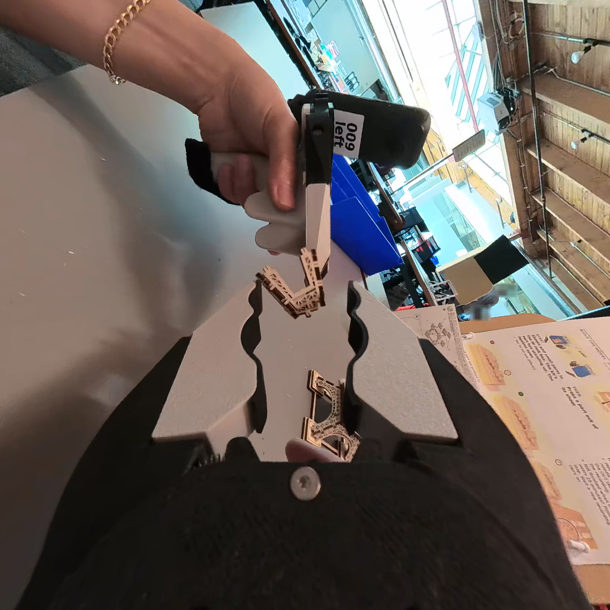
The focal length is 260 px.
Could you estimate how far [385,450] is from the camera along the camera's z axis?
66 millimetres

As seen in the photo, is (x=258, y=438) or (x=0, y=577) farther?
(x=258, y=438)

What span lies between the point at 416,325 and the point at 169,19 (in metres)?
0.438

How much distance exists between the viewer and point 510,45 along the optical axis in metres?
3.912

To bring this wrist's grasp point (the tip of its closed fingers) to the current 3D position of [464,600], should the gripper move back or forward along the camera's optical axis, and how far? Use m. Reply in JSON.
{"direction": "back", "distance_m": 0.115}

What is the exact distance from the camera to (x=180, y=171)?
27.7 cm

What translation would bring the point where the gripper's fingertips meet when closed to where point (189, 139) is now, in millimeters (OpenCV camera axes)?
(-90, -115, 48)

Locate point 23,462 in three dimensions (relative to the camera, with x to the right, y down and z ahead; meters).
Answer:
(-0.121, 0.068, 0.110)

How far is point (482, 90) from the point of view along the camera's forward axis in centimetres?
464.2

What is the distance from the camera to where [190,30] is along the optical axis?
177 mm

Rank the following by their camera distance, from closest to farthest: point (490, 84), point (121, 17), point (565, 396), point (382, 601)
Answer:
point (382, 601)
point (121, 17)
point (565, 396)
point (490, 84)

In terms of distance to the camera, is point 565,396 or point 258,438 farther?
point 565,396

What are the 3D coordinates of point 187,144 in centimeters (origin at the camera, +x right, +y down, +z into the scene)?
(-9.2, -12.7, 20.2)

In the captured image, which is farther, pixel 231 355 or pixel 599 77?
pixel 599 77

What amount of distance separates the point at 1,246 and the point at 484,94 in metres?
6.288

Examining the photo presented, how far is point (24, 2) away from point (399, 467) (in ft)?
1.032

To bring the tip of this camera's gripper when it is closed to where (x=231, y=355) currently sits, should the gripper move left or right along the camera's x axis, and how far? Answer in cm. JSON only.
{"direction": "left", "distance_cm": 2.4}

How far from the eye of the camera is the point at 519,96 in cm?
425.4

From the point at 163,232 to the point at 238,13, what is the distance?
1021 mm

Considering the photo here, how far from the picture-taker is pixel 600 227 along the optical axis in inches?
182.26

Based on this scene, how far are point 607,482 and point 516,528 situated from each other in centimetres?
44.8

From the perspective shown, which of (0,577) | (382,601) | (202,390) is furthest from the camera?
(0,577)

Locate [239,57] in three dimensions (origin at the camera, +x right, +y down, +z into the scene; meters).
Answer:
(-0.047, -0.177, 0.183)

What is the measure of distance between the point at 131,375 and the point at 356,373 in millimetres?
148

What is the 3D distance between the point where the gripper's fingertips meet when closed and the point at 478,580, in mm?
130

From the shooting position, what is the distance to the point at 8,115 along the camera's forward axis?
0.541 feet

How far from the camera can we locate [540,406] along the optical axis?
0.365 meters
